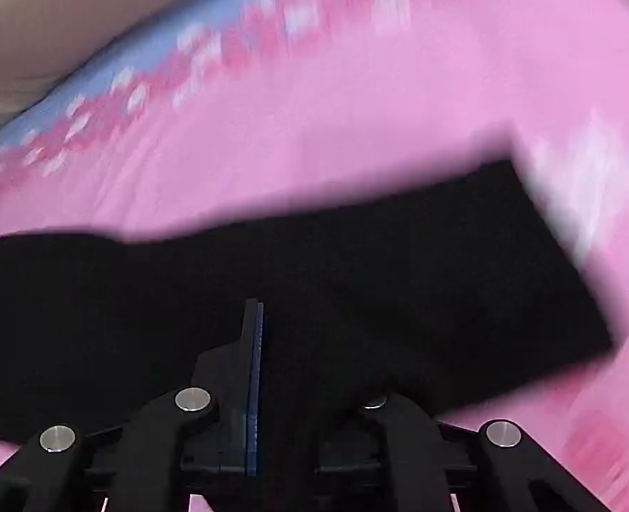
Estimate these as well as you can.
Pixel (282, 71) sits 0.284 m from the camera.
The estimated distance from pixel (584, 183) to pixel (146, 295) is 0.221 m.
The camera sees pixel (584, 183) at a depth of 0.156 m.
